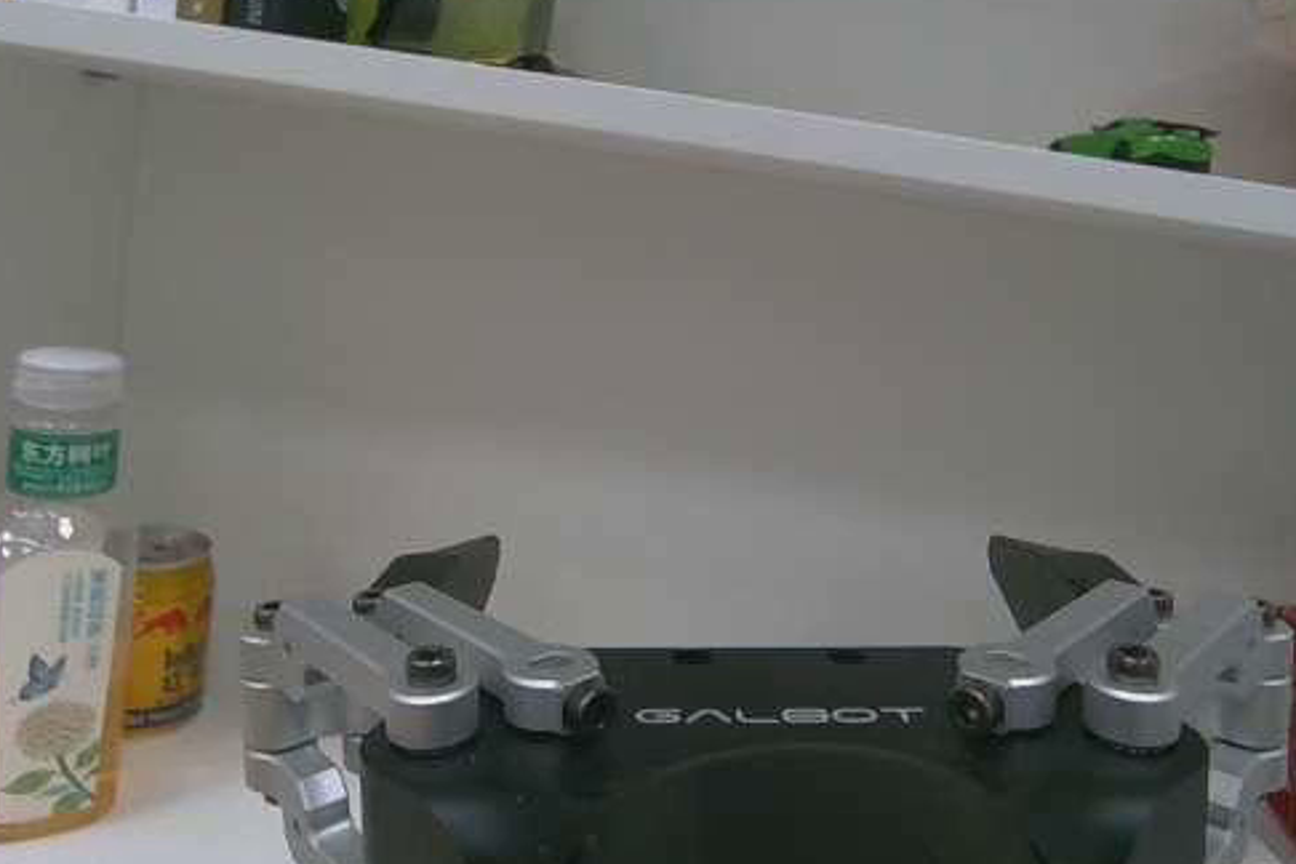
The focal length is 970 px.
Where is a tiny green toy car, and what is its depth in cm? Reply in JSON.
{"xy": [1158, 142], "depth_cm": 37.2}
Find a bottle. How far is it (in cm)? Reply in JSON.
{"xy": [52, 566], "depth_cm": 37.3}
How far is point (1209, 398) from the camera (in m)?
0.556
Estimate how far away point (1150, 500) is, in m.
0.563
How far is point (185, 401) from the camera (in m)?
0.569
